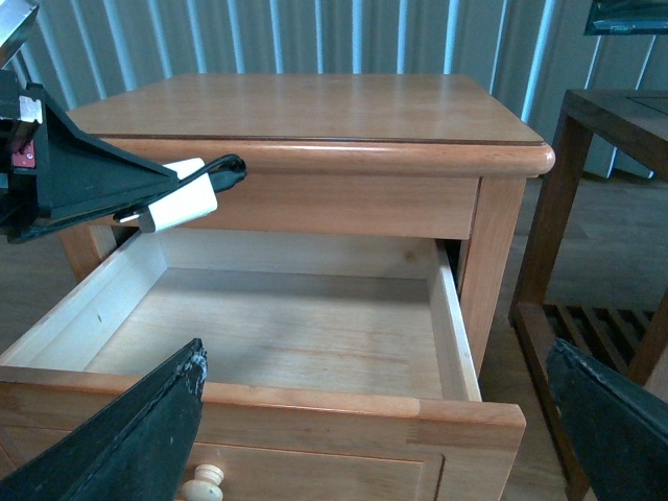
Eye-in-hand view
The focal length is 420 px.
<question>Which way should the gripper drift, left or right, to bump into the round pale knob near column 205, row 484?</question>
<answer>left</answer>
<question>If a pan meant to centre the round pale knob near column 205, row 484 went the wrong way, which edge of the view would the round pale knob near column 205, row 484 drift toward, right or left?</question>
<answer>left</answer>
